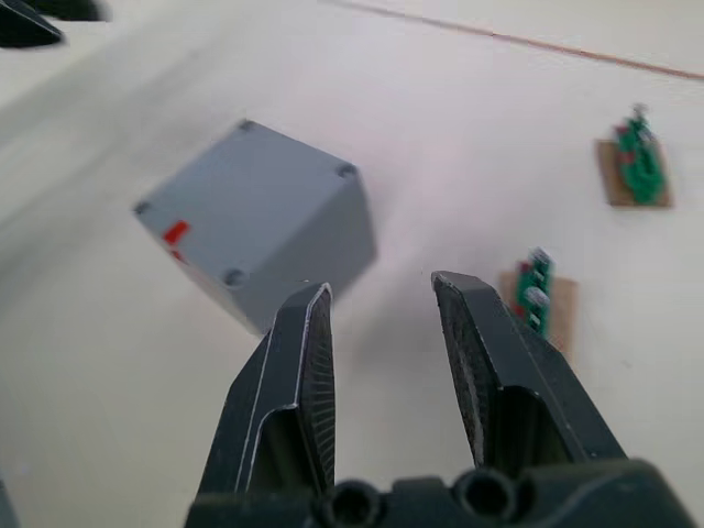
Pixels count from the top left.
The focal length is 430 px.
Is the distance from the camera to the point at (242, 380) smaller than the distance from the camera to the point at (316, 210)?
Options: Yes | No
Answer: Yes
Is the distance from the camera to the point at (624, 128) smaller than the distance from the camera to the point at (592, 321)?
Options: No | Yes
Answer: No
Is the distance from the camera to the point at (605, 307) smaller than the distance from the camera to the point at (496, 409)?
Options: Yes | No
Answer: No
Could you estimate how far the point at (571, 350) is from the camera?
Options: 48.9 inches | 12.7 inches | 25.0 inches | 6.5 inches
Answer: 6.5 inches
